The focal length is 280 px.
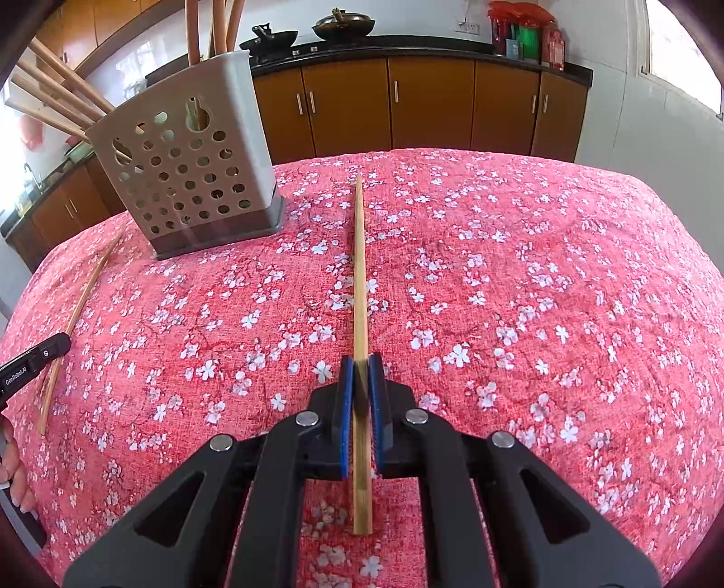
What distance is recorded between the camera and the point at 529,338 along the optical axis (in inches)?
4.96

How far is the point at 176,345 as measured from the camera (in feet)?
0.461

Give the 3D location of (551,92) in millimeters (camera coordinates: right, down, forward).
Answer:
(972, -1030, 893)

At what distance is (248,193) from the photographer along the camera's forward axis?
0.178 meters

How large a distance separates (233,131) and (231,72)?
0.131 ft

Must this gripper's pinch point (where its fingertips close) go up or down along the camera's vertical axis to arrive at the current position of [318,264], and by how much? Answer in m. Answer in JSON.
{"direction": "up", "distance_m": 0.055}

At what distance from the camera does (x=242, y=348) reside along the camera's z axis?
13.9 cm

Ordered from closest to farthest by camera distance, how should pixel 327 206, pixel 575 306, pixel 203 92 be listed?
pixel 203 92
pixel 575 306
pixel 327 206

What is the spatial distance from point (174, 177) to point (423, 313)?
0.622ft

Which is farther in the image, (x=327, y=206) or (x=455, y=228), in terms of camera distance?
(x=327, y=206)

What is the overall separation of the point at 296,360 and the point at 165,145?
0.537 feet

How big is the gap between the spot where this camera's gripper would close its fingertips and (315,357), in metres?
0.025

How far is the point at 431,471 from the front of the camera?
54mm

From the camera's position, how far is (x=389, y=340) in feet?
0.446

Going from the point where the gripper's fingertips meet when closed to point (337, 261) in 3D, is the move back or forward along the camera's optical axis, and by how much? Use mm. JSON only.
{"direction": "forward", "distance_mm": 47}

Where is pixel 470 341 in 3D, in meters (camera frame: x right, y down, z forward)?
(0.054, 0.024, 0.130)

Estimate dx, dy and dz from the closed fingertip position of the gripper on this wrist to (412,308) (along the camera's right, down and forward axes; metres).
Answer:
(0.026, -0.029, 0.018)

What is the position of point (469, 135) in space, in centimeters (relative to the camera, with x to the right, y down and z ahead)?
(54.1, -79.0, 116.2)

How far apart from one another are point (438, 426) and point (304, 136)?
136.2cm

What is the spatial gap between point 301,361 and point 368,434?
1.94 inches

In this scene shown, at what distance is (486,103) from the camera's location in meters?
1.016

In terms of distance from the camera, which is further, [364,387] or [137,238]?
[137,238]

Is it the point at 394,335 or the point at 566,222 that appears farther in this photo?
the point at 566,222

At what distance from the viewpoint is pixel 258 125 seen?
0.541 ft

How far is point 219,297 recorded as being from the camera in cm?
16.3

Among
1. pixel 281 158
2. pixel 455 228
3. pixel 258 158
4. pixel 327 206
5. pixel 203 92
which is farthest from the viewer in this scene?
pixel 281 158

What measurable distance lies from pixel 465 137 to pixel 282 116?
2.912 feet
